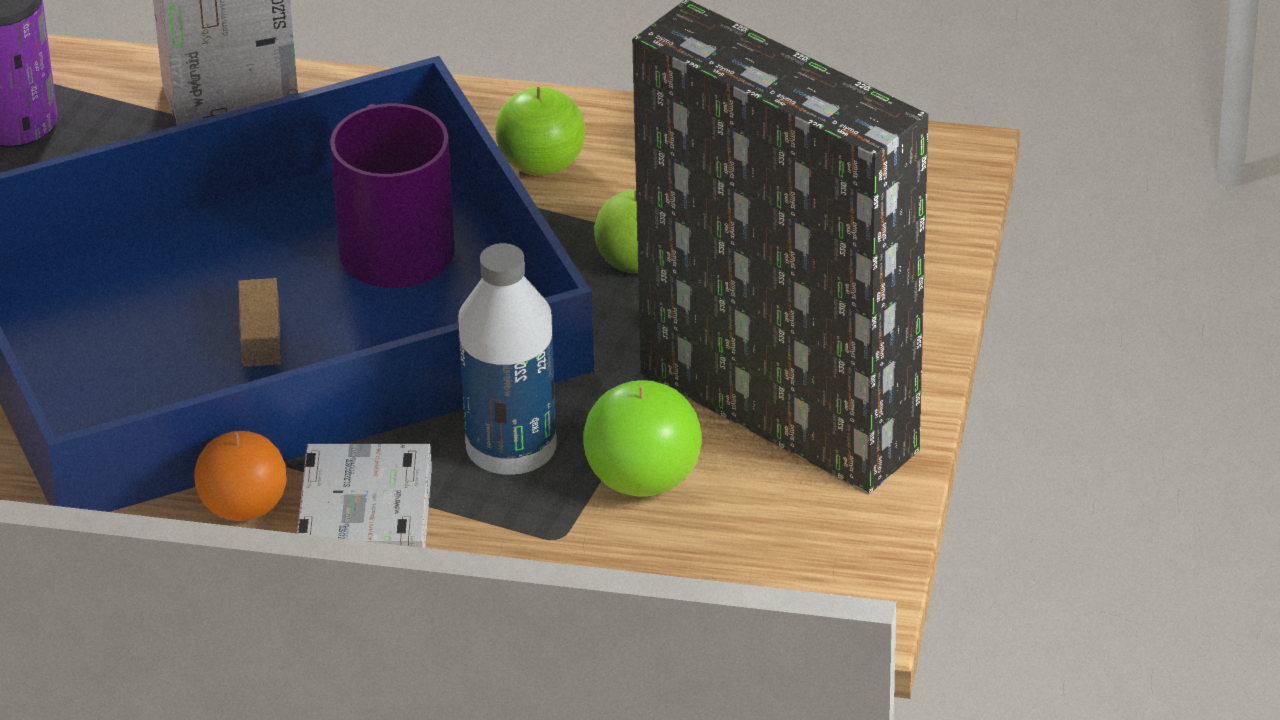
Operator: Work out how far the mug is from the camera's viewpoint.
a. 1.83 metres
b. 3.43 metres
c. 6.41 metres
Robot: b
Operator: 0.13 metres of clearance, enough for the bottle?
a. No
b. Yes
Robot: b
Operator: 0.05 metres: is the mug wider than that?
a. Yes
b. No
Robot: a
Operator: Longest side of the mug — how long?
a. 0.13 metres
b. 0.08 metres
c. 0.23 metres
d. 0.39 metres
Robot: a
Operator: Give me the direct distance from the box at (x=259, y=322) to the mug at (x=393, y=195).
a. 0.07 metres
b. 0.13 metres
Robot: b
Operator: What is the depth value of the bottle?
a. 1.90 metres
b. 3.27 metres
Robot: b
